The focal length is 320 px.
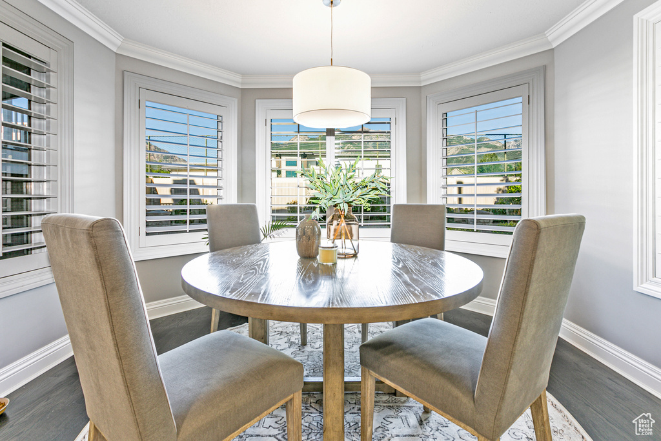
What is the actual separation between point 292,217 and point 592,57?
9.51ft

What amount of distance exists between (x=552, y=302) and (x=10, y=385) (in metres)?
2.74

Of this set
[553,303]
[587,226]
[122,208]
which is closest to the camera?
[553,303]

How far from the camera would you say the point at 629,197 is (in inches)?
79.4

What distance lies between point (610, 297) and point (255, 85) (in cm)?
368

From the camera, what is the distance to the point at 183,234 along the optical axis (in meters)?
3.13

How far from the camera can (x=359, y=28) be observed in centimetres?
249

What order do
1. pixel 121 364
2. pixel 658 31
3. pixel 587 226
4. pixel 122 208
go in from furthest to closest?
pixel 122 208, pixel 587 226, pixel 658 31, pixel 121 364

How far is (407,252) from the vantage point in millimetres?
1904

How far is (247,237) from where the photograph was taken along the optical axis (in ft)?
8.16

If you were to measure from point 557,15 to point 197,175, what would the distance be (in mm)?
3348

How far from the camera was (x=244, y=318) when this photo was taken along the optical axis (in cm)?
296

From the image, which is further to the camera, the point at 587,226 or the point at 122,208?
the point at 122,208

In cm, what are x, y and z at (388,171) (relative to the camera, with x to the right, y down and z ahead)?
(66, -55, 356)

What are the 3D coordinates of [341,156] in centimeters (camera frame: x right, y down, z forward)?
(13, -72, 356)

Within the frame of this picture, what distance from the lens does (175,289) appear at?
3119 mm

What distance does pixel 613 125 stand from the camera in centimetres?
211

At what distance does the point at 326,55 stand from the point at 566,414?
124 inches

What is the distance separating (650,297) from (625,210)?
21.8 inches

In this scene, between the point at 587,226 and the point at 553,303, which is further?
the point at 587,226

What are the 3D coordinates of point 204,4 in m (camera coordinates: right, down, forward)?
(-0.87, -1.50, 2.19)

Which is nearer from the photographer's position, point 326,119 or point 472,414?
point 472,414

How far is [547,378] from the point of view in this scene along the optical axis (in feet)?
3.56
